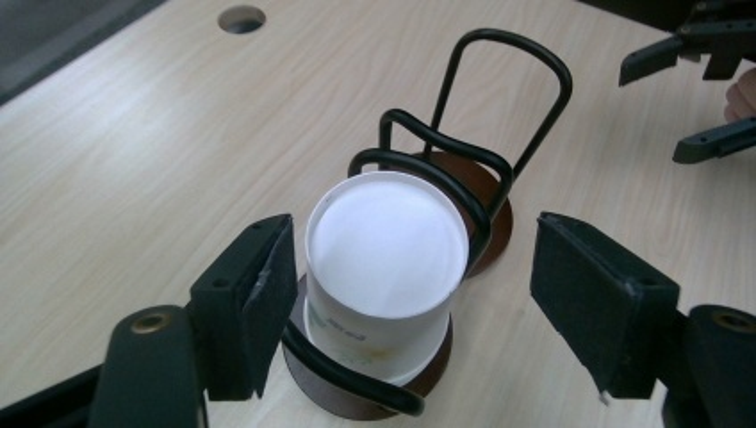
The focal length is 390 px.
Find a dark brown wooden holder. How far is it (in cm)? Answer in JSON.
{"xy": [343, 403], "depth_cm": 21.9}
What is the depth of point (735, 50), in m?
0.263
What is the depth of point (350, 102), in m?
0.350
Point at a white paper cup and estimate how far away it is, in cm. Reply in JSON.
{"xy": [387, 234], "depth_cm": 13.9}
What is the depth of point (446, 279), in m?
0.129
